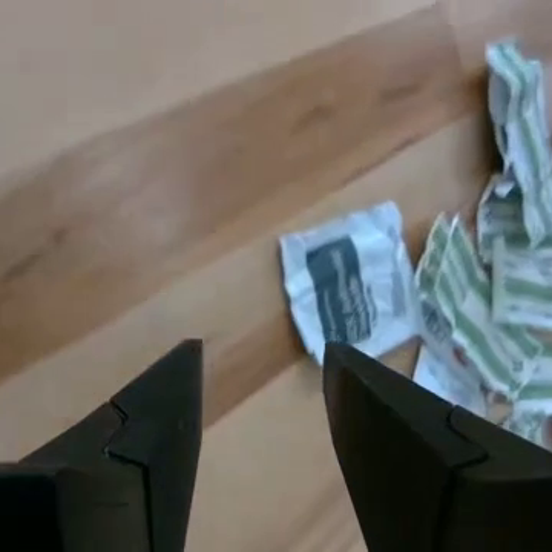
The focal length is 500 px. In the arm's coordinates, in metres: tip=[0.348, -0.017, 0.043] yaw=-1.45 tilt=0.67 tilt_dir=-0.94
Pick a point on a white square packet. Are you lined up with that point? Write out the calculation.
White square packet: pixel (345, 284)
Where the gripper would land, going straight down: (176, 343)
Offset right in the image: about 0.063 m
Offset up in the image: about 0.014 m
Image right, in the arm's axes = (cos(yaw), sin(yaw)) = (cos(-1.45), sin(-1.45)) = (0.121, -0.993)
Image up, in the arm's axes = (-sin(yaw), cos(yaw)) = (0.993, 0.121)
Move = offset right * image right + offset up * image up = 0.063 * (0.121, -0.993) + 0.014 * (0.993, 0.121) = (0.022, -0.061) m
Target = tip + move = (0.348, -0.017) + (0.022, -0.061) = (0.370, -0.078) m
Distance to move = sqrt(0.022^2 + (-0.061)^2) = 0.065 m
Lined up (within 0.02 m)? 0.065 >= 0.02, so no
